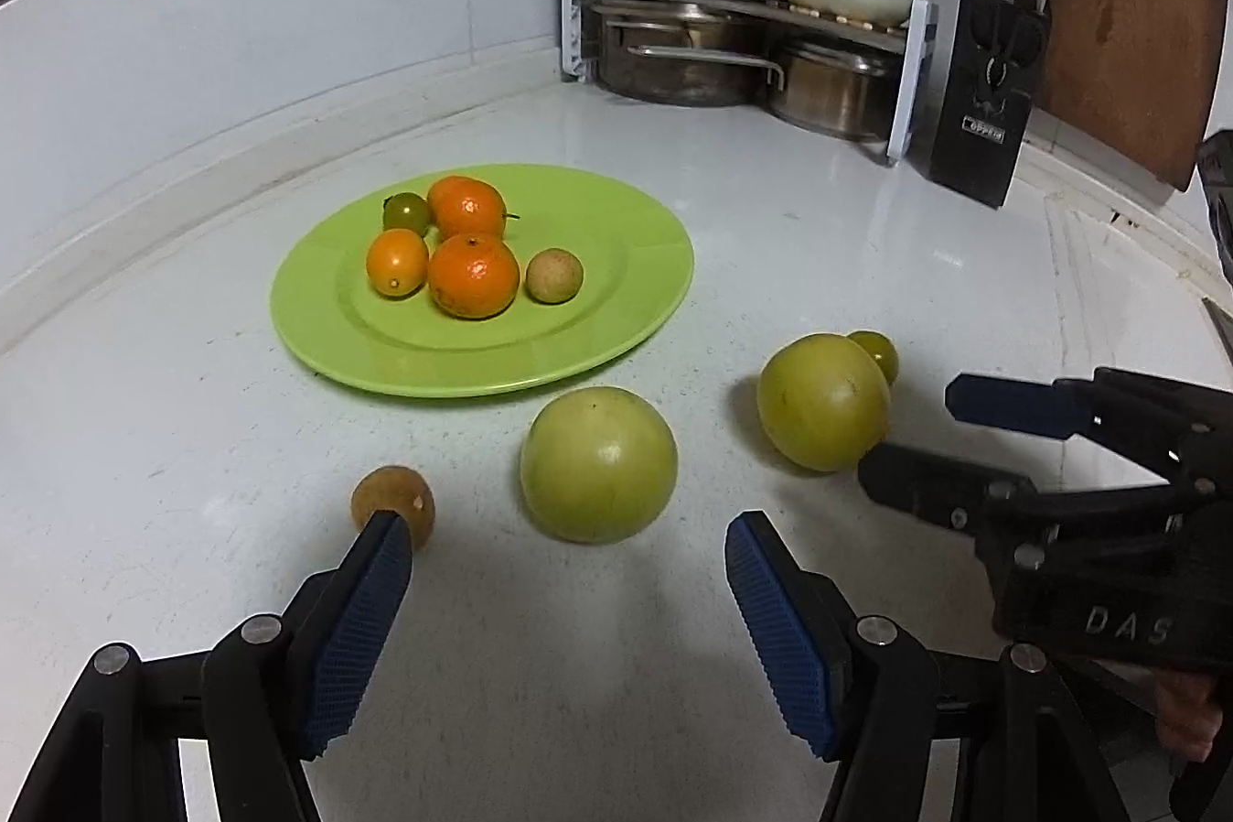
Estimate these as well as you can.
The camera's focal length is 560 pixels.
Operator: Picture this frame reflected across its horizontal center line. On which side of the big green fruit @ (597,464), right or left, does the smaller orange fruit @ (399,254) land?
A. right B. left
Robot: B
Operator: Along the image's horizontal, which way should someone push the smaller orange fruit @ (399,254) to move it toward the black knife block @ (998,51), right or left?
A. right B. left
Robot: A
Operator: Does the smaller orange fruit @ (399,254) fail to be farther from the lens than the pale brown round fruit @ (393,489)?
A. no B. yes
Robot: A
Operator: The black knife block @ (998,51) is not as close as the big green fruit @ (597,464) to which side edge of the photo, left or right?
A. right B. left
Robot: B
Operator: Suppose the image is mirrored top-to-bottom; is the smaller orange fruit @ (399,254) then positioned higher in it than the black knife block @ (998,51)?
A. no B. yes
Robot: B
